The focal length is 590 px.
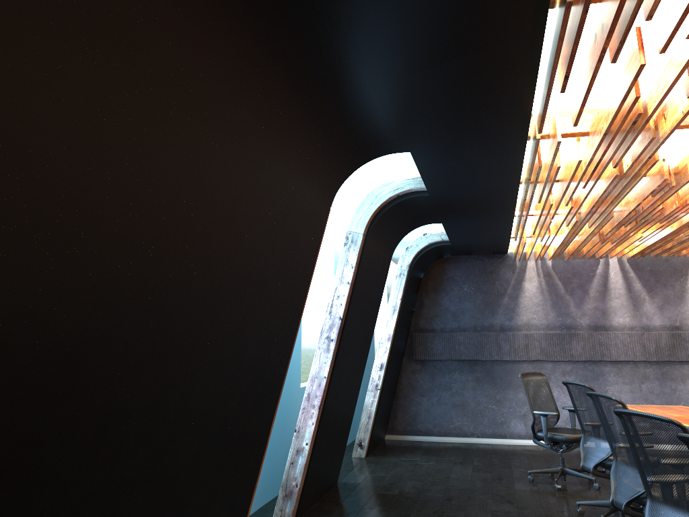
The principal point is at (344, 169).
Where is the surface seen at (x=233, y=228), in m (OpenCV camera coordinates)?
(-0.59, 0.31, 3.12)

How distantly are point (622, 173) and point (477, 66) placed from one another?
2.39m

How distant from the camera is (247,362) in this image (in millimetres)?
3659

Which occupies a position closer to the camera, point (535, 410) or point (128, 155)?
point (128, 155)

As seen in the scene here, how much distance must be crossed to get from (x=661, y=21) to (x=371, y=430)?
7500mm

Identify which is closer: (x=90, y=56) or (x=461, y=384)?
(x=90, y=56)

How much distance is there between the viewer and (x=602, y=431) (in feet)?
18.3

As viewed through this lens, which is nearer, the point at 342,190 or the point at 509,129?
the point at 509,129

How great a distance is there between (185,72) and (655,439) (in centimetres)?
319

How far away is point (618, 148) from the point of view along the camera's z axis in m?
4.13

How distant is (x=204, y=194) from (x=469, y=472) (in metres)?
6.41

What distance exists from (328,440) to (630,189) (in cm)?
386

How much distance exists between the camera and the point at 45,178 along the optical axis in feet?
6.04

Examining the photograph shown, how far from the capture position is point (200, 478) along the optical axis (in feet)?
10.9

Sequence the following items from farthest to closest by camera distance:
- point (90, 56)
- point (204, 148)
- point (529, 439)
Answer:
1. point (529, 439)
2. point (204, 148)
3. point (90, 56)

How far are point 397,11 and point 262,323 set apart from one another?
217 cm

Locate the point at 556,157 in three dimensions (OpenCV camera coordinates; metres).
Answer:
(1.66, -0.09, 4.64)

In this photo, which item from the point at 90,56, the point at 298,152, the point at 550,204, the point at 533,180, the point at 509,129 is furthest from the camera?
the point at 550,204

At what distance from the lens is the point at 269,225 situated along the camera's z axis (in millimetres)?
3575

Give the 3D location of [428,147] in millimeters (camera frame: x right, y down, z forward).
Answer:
(641, -170, 4514)

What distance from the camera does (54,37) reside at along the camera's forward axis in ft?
5.82

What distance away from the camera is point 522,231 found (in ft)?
24.3

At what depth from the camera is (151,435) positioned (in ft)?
8.97
